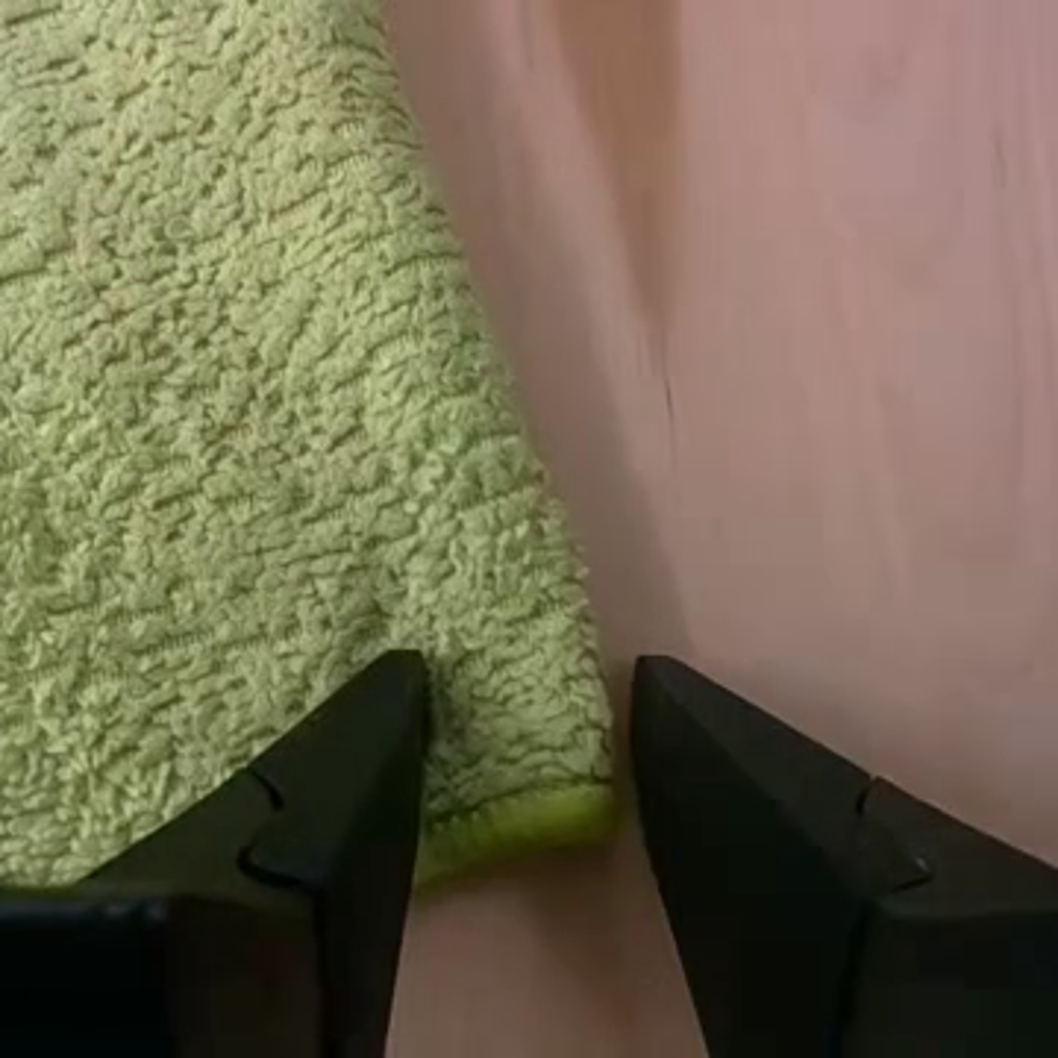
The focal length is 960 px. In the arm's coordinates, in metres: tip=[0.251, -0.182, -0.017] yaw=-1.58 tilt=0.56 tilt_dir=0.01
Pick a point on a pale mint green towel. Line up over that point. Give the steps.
Pale mint green towel: at (19, 454)
Going straight down, the gripper lands at: (541, 703)
Offset right in the picture ~ -0.060 m
Offset up in the picture ~ 0.028 m
Picture right, in the arm's axes = (cos(yaw), sin(yaw)) = (cos(-1.58), sin(-1.58)) = (-0.009, -1.000)
Picture up, in the arm's axes = (-sin(yaw), cos(yaw)) = (1.000, -0.009)
Move = offset right * picture right + offset up * picture up = -0.060 * (-0.009, -1.000) + 0.028 * (1.000, -0.009) = (0.029, 0.060) m
Goal = tip + move = (0.251, -0.182) + (0.029, 0.060) = (0.280, -0.122) m
Distance to move = sqrt(0.029**2 + 0.060**2) = 0.067 m
Lined up to begin with (within 0.02 m)? 0.067 >= 0.02, so no
